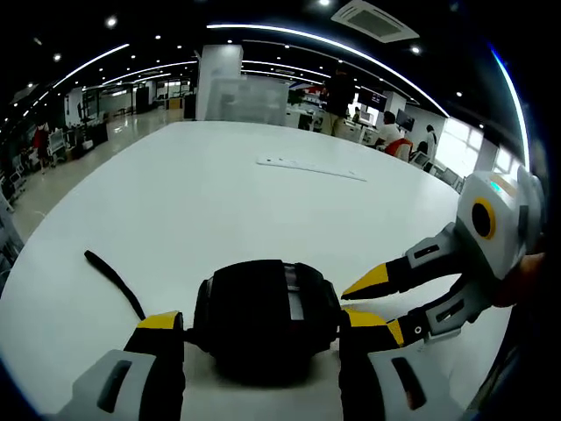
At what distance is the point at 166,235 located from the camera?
20.5 cm

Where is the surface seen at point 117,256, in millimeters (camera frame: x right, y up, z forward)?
(-184, -40, 163)

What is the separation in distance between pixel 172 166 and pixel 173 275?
0.283 m

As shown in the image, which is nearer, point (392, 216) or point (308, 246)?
point (308, 246)

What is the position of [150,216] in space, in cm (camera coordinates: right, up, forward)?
(-17.2, 0.9, 22.4)

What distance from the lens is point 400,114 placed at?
11.090ft

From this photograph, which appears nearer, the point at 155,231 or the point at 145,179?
the point at 155,231

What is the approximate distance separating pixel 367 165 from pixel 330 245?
49.1 cm

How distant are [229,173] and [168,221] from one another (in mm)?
169

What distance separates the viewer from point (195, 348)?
11.6 centimetres

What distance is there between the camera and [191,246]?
199 mm

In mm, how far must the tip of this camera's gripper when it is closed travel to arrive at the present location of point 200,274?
95

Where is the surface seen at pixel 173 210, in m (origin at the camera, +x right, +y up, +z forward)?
(-0.140, 0.018, 0.242)

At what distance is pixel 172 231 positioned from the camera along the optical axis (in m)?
0.211

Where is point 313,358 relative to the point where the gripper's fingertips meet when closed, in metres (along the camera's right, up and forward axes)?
(0.032, -0.055, 0.008)

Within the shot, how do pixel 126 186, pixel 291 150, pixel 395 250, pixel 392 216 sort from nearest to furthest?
pixel 395 250
pixel 126 186
pixel 392 216
pixel 291 150

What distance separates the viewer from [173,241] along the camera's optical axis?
199 mm

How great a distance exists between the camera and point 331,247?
231 millimetres

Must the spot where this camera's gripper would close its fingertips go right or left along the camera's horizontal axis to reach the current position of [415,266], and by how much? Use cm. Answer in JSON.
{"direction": "right", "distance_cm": 12.4}

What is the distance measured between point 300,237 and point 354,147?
73.8 cm

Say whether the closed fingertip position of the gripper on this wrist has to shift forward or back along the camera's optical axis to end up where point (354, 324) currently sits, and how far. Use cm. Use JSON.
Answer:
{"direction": "back", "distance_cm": 3.8}

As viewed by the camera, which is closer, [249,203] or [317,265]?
[317,265]

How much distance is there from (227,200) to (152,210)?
11.8 cm

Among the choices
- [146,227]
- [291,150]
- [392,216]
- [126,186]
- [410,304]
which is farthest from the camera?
[291,150]

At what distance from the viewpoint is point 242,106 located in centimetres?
96.1

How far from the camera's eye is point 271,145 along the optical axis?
0.542 metres

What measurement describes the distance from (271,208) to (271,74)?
21.035 ft
